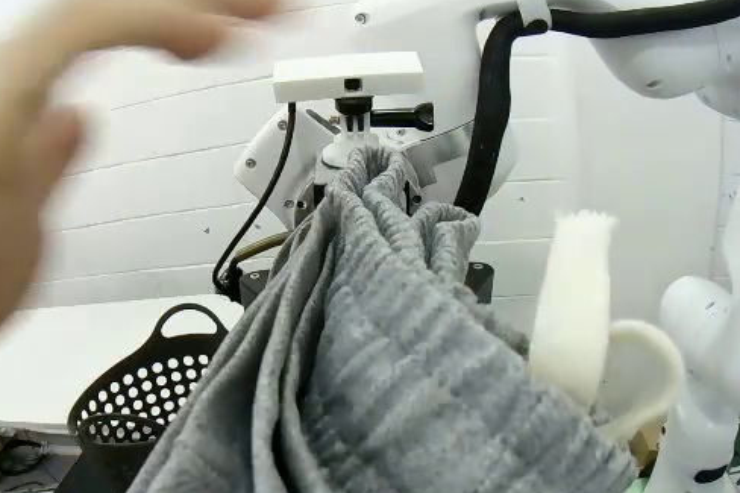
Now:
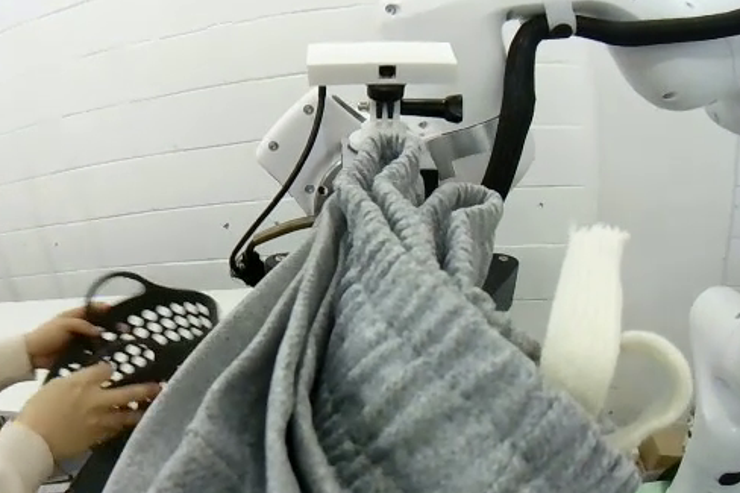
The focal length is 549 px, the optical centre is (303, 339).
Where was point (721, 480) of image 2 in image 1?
[696, 478]
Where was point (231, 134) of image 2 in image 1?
[208, 138]
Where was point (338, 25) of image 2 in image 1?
[312, 26]
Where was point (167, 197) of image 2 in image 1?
[148, 204]
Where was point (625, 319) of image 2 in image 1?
[613, 310]
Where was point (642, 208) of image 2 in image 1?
[625, 201]
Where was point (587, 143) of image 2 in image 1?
[567, 136]
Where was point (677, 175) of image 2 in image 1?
[660, 166]
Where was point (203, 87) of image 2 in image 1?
[180, 92]
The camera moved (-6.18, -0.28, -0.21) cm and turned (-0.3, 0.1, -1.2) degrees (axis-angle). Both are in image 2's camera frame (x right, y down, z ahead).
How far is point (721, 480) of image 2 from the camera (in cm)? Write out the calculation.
In image 1: (696, 478)
Lens distortion: too large to triangulate
Estimated depth ≈ 60.0 cm
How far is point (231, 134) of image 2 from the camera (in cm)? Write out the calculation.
In image 1: (208, 138)
Lens distortion: too large to triangulate
Estimated depth ≈ 163.0 cm
